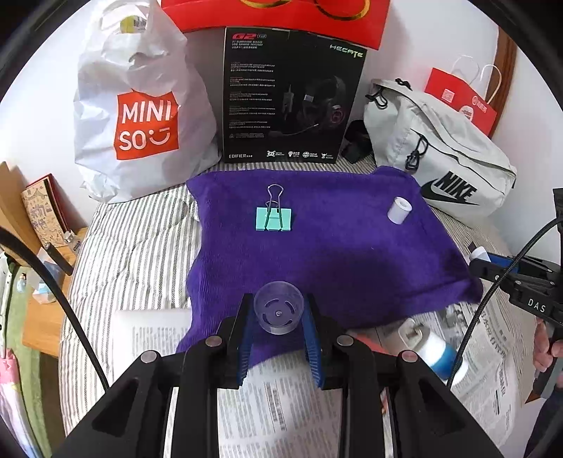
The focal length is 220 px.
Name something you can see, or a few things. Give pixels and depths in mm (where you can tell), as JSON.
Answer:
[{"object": "small clear plastic cup", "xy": [279, 312]}, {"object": "small white cylinder", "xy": [398, 209], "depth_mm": 278}, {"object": "mint green binder clip", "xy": [273, 218], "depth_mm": 254}, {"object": "Miniso bag", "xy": [141, 116], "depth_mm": 176}, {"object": "white-and-blue bottle", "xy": [440, 352], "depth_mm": 148}, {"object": "purple towel", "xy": [334, 253], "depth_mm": 248}]

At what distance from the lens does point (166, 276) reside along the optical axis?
0.700 ft

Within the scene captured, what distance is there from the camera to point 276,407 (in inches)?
5.79

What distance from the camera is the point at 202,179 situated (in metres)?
0.255

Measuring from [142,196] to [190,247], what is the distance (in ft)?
0.449

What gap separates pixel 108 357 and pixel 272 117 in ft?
1.249

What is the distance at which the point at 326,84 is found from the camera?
0.834ft

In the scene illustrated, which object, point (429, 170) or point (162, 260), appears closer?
point (162, 260)

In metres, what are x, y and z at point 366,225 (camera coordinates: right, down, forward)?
(0.124, -0.027, 0.283)

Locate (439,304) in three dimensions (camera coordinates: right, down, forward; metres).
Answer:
(0.198, 0.073, 0.203)

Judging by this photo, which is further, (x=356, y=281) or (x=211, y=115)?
(x=211, y=115)

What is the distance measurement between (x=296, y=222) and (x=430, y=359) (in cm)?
22.4

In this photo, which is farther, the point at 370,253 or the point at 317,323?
the point at 370,253

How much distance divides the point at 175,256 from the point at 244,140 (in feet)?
0.693

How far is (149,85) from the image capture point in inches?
5.51

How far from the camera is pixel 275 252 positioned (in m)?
0.240

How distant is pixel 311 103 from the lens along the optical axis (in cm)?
28.1

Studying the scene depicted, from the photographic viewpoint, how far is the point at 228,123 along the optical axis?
287 mm
